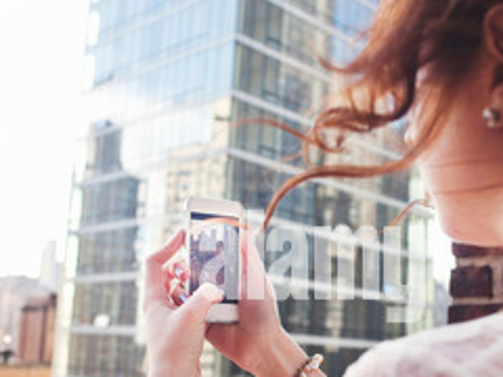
Q1. depth of the smartphone @ (x=216, y=252)
A1. Maybe 23.4 in.

Q2. From where this photo was taken, how far away is the spot at pixel (x=233, y=325)?
A2. The spot at pixel (x=233, y=325) sits about 23.5 in away.

Q3. At what distance from the camera does the spot at pixel (x=168, y=346) appear?
A3. About 19.1 in.

Q4. Report the depth value at the spot at pixel (x=191, y=313).
A4. The depth is 19.8 in.

Q5. Depth reading at the spot at pixel (x=399, y=375)?
A5. 12.8 in.

Q6. Please give distance of the spot at pixel (x=233, y=325) from the spot at pixel (x=399, y=375).
A6. I get 11.5 in.

Q7. How far is the spot at pixel (x=191, y=313) from the smartphone @ (x=216, y=252)?
A7. It comes to 4.1 in.

